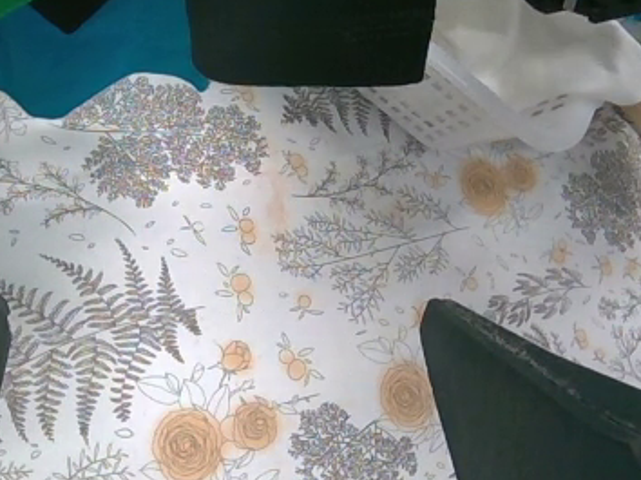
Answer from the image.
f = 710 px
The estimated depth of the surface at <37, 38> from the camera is 27.9 centimetres.
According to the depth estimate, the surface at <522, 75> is 42.9 centimetres from the camera.
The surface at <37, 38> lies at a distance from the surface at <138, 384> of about 18.9 centimetres.
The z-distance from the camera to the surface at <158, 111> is 42.8 centimetres.
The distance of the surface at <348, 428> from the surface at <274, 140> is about 18.6 centimetres.
